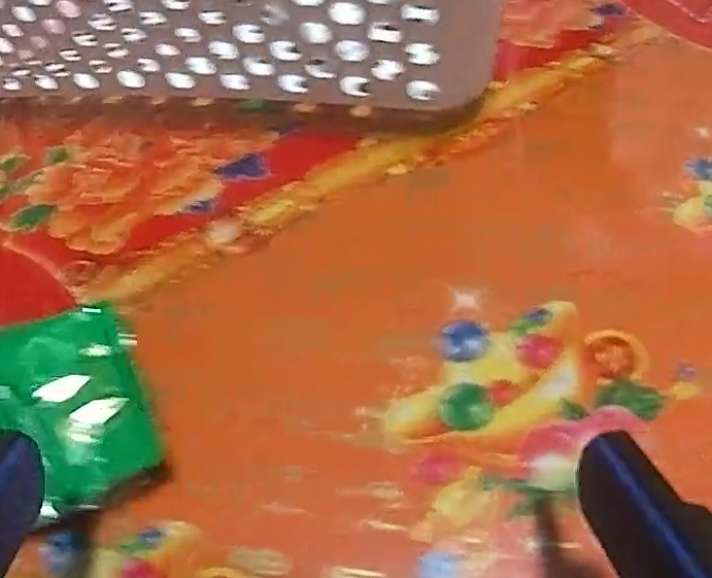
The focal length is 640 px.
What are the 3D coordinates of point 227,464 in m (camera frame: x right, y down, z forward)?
(-0.031, 0.044, 0.151)

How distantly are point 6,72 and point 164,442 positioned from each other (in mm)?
188

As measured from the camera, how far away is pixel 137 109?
0.251 meters

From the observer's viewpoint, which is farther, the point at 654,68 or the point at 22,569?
the point at 654,68

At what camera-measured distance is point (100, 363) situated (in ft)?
0.508

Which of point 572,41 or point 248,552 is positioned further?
point 572,41

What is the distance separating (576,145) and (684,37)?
115mm

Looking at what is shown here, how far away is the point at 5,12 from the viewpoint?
0.669ft

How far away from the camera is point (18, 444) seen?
10.1 cm

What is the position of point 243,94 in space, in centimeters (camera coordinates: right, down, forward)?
(-4.1, -7.2, 22.5)

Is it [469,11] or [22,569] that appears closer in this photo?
[22,569]

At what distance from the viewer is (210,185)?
21.6 cm

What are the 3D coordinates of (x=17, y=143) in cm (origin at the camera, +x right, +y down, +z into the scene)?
(-15.0, -6.3, 24.6)

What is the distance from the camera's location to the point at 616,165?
20.7 centimetres

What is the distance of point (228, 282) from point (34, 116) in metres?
0.152

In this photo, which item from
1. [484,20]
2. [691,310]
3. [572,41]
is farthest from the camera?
[572,41]

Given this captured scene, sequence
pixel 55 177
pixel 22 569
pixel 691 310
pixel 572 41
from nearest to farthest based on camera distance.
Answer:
pixel 22 569 < pixel 691 310 < pixel 55 177 < pixel 572 41

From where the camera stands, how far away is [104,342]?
15.9 cm

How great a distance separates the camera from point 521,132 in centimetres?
22.1

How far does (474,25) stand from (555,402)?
0.118 metres

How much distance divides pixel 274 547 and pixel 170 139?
163 millimetres

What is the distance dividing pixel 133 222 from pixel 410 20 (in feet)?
0.375

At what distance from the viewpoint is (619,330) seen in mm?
166
